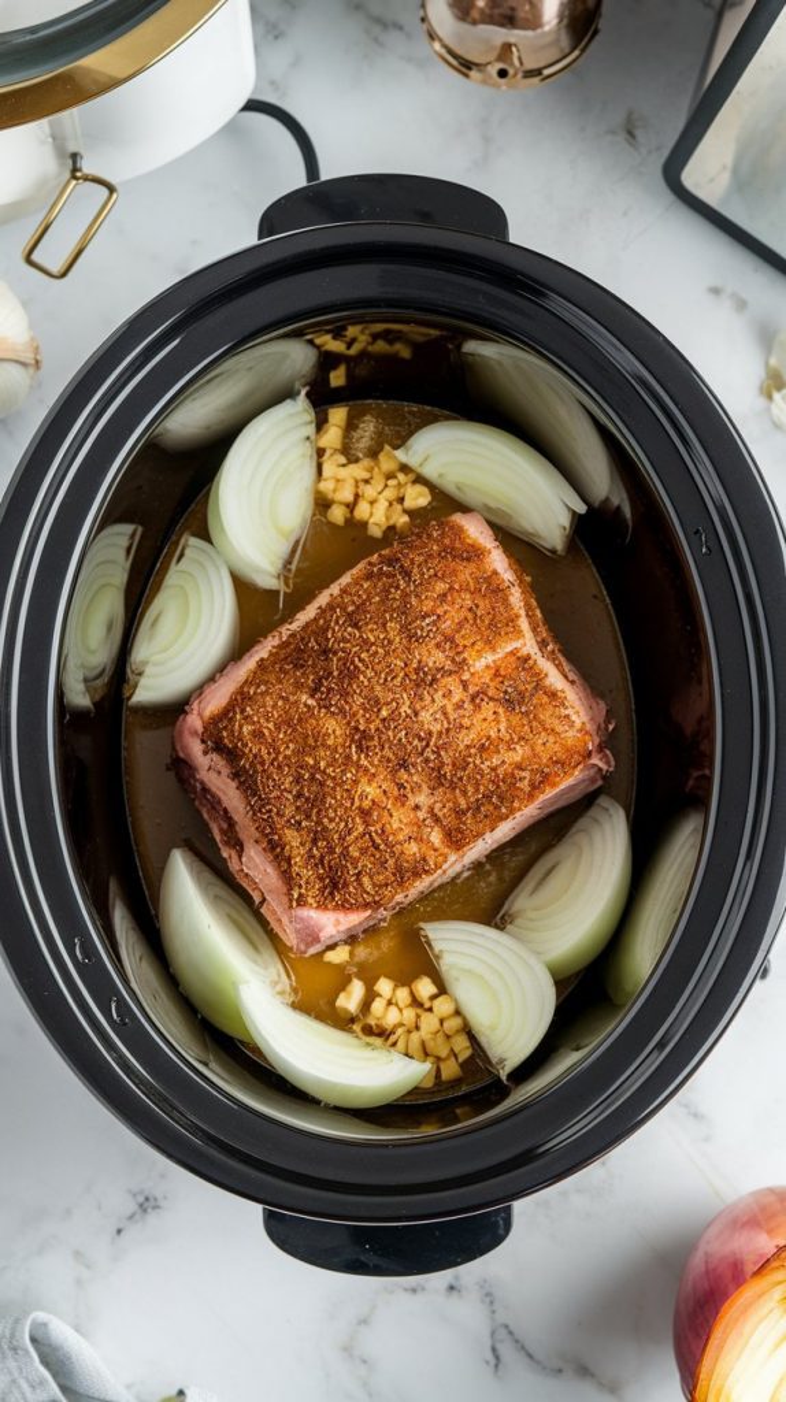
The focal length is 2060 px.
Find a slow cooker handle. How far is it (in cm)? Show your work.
Position in the image: (385, 207)
Opposite edges: (267, 207), (500, 207)
Size in the image = 500 − 267 = 233 px
Physical size ≈ 8.4 cm
Distance = focal length × physical size ÷ size in the image = 2060 × 8.4 ÷ 233 = 74.3 cm
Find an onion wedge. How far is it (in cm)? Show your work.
Position in the image: (215, 942)
Opposite edges: (171, 852), (254, 1039)
Size in the image = √((254 − 171)² + (1039 − 852)²) = 205 px
Physical size ≈ 7.6 cm
Distance = focal length × physical size ÷ size in the image = 2060 × 7.6 ÷ 205 = 76.4 cm
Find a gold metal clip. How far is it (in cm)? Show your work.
Position in the image: (55, 212)
Opposite edges: (41, 271), (95, 175)
Size in the image = √((95 − 41)² + (271 − 175)²) = 110 px
Physical size ≈ 3.8 cm
Distance = focal length × physical size ÷ size in the image = 2060 × 3.8 ÷ 110 = 71.2 cm
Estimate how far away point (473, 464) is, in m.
0.80
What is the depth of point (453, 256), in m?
0.72
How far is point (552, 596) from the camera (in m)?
0.82
